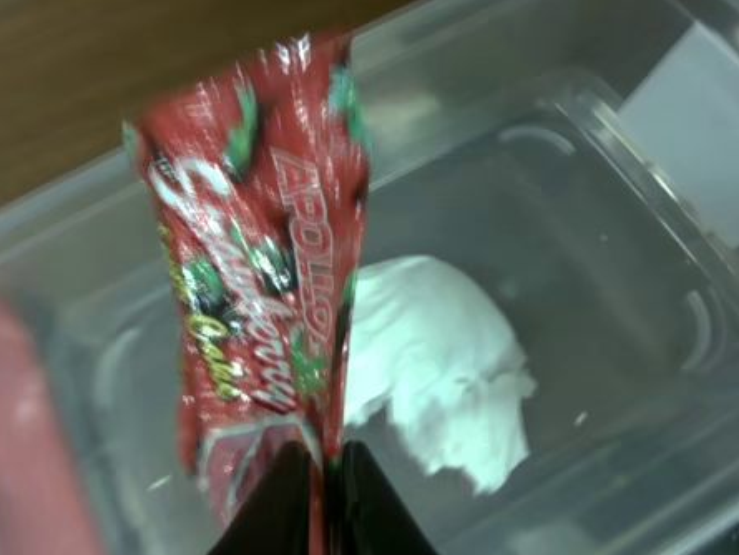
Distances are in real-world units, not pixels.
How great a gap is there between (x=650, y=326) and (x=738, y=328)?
0.127 ft

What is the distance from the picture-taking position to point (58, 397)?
22.9 cm

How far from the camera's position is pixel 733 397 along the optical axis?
248 mm

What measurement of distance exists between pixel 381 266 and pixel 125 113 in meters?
0.19

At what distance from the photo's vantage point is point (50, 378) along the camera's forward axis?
229 millimetres

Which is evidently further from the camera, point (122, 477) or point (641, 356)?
point (641, 356)

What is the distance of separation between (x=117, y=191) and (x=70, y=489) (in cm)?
12.4

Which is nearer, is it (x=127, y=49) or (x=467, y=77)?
(x=467, y=77)

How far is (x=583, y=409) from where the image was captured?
249 millimetres

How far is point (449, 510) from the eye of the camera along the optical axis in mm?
233

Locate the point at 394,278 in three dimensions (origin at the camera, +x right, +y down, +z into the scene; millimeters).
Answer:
(10, 0, 231)

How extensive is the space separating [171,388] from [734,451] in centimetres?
24.4

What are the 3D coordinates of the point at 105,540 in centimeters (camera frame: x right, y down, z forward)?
(-11.1, 11.1, 21.9)

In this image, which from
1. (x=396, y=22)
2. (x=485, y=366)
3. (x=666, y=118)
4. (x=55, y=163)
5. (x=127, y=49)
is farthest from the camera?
(x=127, y=49)

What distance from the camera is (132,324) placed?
25.7 centimetres

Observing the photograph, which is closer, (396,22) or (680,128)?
(396,22)

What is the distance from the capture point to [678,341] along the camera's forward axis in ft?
0.85

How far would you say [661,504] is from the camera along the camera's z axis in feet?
0.75

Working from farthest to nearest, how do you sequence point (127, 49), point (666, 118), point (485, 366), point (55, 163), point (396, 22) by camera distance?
point (127, 49) → point (55, 163) → point (666, 118) → point (485, 366) → point (396, 22)

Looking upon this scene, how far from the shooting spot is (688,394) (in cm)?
25.1

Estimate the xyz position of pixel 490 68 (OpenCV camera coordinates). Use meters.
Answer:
(0.053, -0.093, 0.243)

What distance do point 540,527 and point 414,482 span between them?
2.13 inches

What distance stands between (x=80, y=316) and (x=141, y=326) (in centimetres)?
2.9
